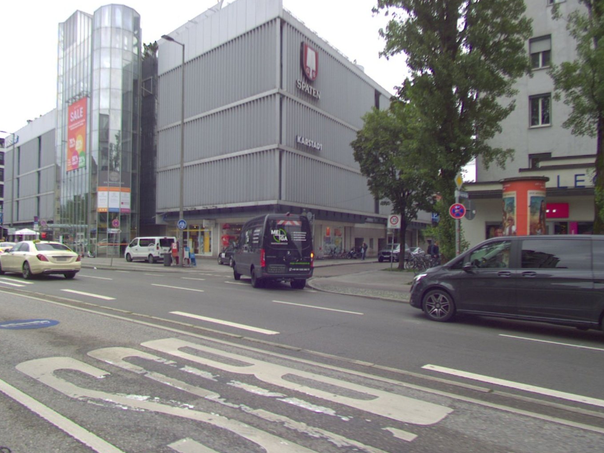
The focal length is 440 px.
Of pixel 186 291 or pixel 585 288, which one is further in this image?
pixel 186 291

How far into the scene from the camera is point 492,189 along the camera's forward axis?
24512 mm

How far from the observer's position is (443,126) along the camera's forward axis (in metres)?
17.9

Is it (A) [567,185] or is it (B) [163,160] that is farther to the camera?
(B) [163,160]

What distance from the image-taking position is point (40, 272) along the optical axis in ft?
50.8

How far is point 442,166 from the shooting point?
17.2 meters

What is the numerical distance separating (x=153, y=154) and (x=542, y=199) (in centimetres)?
3762

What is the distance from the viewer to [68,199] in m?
46.3

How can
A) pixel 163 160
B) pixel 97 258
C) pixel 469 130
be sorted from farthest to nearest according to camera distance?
pixel 163 160, pixel 97 258, pixel 469 130

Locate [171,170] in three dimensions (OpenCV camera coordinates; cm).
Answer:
(-1231, -516, 4086)

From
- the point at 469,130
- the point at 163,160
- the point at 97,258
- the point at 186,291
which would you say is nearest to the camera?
the point at 186,291

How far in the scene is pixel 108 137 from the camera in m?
39.7

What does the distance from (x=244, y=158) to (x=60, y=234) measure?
2478cm

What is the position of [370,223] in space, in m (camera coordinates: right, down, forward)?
(7.28, -0.30, 49.04)

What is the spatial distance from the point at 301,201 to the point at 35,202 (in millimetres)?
53839

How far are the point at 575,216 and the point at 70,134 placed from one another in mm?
43788

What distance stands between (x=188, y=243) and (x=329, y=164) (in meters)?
15.3

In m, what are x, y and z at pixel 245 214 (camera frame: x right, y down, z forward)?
(-4.61, -0.88, 35.12)

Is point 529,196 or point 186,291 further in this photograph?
point 529,196

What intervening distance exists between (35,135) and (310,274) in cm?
7036

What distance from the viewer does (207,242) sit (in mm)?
41516

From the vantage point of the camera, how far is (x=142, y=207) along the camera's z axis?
45.6 metres

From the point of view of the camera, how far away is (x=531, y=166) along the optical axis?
2716cm
